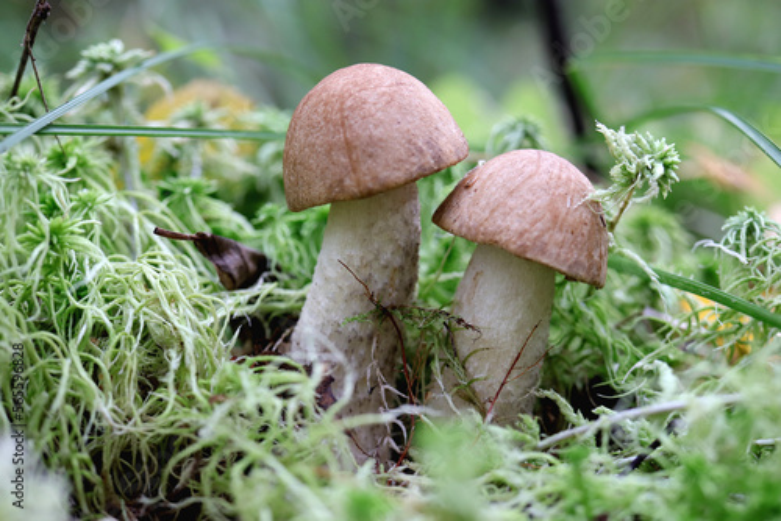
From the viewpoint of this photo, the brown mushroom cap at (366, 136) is 15.2 cm away.
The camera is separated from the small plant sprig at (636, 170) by 16.0 cm.
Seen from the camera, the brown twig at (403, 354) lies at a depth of 16.7 cm.
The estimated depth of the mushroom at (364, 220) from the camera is 16.9 cm.
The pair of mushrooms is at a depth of 17.2 cm.
